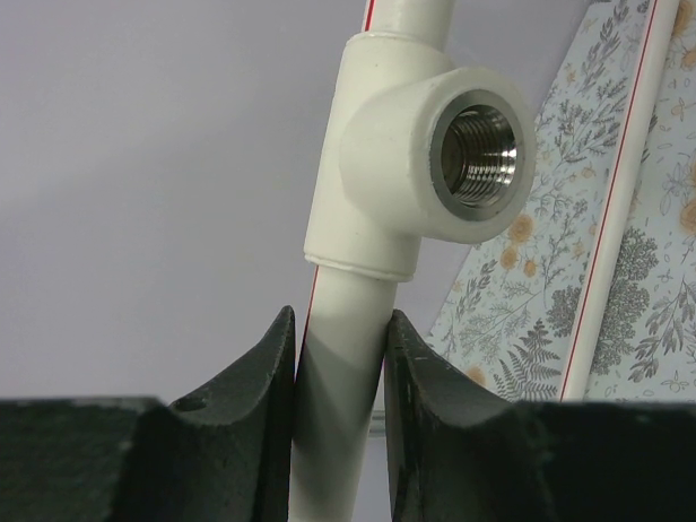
Point [139, 77]: less than 60 cm from camera?
Answer: yes
Estimate the distance that separates point [156, 57] and point [249, 504].
Answer: 45.3 cm
What is the depth value of point [149, 9]?
Answer: 40.0 cm
What distance separates point [34, 492] from point [252, 284]?
Answer: 53.8 cm
Estimate the distance that separates point [149, 9] and point [139, 77].
Answer: 6.0 cm
distance from camera to point [224, 295]?
Answer: 55.2 cm
Could you check if point [252, 284] is closer to the camera than 23 cm?
Answer: no
